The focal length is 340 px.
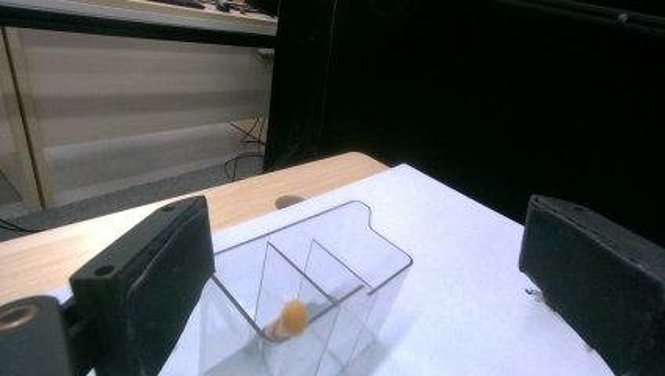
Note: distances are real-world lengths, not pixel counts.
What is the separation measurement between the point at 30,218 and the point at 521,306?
5.007ft

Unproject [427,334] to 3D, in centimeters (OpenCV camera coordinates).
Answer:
(8.1, 12.6, 29.2)

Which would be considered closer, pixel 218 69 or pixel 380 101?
pixel 380 101

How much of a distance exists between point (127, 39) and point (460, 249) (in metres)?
1.31

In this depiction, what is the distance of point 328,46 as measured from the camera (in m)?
1.32

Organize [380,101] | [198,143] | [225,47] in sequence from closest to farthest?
[380,101], [225,47], [198,143]

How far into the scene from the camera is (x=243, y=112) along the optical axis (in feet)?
5.71

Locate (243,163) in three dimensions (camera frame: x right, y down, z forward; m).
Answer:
(-0.500, -0.138, 1.912)

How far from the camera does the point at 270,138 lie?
4.727 feet

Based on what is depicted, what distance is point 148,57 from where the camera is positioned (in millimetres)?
1260

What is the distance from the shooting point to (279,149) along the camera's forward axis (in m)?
1.51

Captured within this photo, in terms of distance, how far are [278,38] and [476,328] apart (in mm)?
1112

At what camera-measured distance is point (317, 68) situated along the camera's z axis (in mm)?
1362

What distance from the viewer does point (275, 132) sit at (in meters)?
1.44

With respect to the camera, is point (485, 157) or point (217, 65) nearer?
point (485, 157)

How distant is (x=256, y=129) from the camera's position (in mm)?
2022

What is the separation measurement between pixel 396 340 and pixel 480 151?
3.192 feet

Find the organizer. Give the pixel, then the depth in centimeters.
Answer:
(314,298), 18.1 centimeters
